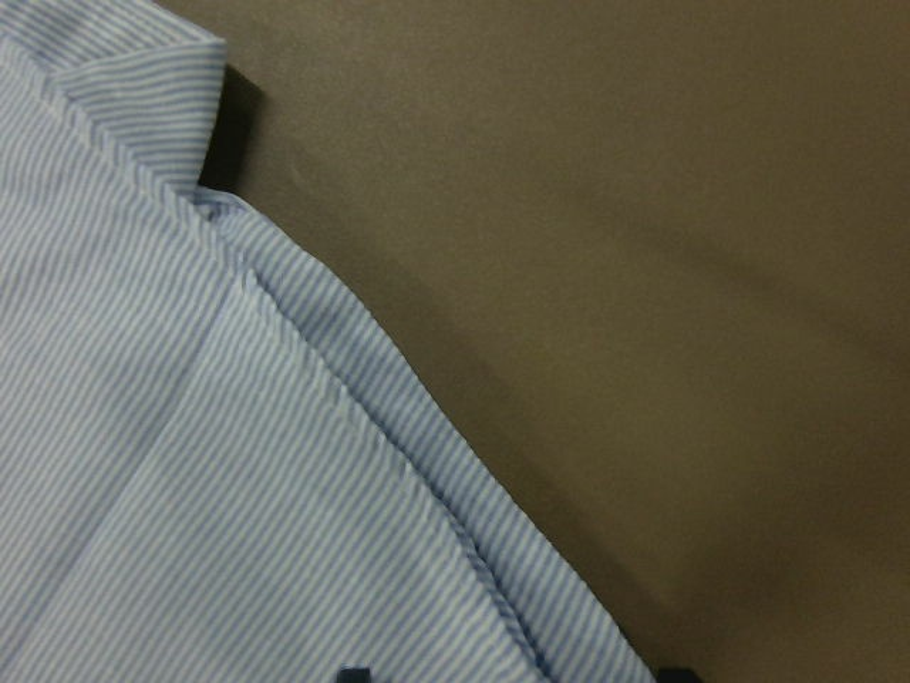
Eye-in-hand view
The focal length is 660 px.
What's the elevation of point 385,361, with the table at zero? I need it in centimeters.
approx. 0.0 cm
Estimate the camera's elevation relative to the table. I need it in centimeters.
approx. 15.4 cm
